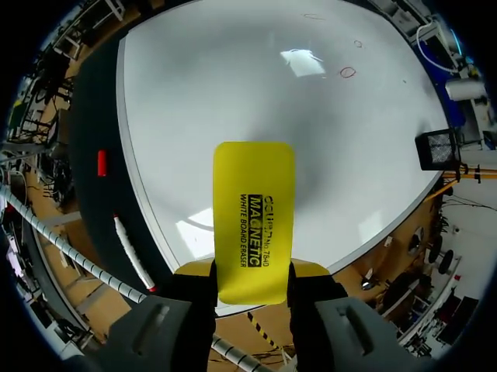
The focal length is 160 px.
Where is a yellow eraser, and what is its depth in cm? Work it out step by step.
Pixel: (254, 172)
Edges: (214, 222), (292, 224)
Span in the image = √((292 - 214)² + (224 - 222)²) = 78 px
True span ≈ 4.3 cm
Distance = focal length × true span / span in the image = 160 × 4.3 / 78 = 8.8 cm
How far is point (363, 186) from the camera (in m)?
0.191
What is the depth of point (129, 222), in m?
0.178
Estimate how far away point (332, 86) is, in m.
0.179
